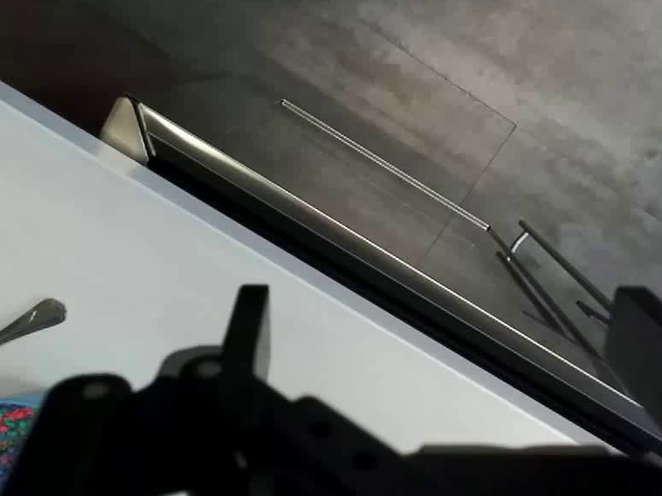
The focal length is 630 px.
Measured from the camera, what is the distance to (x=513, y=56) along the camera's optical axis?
1.287m

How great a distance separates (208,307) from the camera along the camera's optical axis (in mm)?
494

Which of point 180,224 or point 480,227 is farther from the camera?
point 480,227

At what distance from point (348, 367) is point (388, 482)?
432 millimetres

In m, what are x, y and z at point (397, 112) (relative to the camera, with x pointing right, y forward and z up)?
(0.139, 1.325, 0.284)

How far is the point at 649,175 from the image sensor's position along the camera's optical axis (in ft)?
4.449

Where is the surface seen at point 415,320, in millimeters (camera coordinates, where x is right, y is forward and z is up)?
(73, 544, -63)

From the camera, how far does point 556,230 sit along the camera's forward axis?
55.01 inches

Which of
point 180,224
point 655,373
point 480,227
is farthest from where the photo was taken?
point 480,227

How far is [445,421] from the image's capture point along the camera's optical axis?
20.43 inches

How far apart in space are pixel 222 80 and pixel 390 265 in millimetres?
901

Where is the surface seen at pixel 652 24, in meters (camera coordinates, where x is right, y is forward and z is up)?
(0.635, 1.262, 0.443)

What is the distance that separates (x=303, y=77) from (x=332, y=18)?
0.423 feet

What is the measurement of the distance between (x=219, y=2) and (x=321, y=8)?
20.6 cm

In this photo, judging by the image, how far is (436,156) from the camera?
1.351 meters

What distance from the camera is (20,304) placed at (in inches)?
19.66

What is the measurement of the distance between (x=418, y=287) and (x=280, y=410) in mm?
447

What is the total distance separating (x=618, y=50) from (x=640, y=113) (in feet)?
0.461

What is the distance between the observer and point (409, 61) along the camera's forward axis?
4.240ft

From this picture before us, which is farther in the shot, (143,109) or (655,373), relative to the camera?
(143,109)

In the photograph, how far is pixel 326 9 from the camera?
1266mm

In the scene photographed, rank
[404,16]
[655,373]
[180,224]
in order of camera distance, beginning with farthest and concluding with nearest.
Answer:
1. [404,16]
2. [180,224]
3. [655,373]
